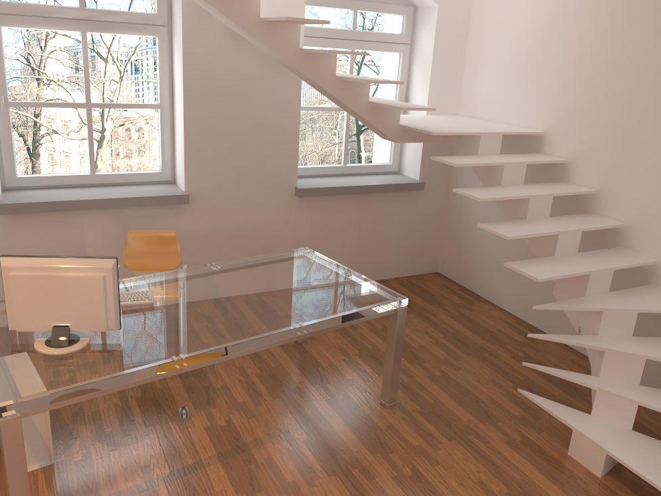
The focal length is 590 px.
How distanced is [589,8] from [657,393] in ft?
9.07

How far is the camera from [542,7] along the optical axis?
4762mm

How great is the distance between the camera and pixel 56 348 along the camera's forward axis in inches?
109

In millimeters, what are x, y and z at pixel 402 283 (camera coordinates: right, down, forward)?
(716, 357, 5911)

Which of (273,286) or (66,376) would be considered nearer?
(66,376)

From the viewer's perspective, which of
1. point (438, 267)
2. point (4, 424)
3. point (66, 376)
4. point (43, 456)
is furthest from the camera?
point (438, 267)

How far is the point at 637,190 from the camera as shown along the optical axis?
416cm

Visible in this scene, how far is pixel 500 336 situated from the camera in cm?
492

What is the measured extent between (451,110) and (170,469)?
4.12m

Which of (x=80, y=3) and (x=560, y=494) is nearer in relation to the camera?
(x=560, y=494)

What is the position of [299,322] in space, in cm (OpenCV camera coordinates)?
(-17, 40, 323)

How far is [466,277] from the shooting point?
19.3ft

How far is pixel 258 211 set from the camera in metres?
5.14

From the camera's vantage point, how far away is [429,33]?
17.9 ft

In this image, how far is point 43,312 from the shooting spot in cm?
279

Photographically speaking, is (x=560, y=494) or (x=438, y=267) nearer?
(x=560, y=494)

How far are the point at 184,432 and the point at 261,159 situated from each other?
2401 millimetres

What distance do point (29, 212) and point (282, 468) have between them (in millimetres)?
2587

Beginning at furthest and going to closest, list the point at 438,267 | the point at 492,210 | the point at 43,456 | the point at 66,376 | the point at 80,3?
the point at 438,267 > the point at 492,210 > the point at 80,3 > the point at 43,456 > the point at 66,376

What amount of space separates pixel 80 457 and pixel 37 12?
3082 mm

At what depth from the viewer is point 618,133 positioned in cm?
426

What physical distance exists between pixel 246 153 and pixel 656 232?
10.2ft

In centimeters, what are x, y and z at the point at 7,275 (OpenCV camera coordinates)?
(-148, 12, 273)
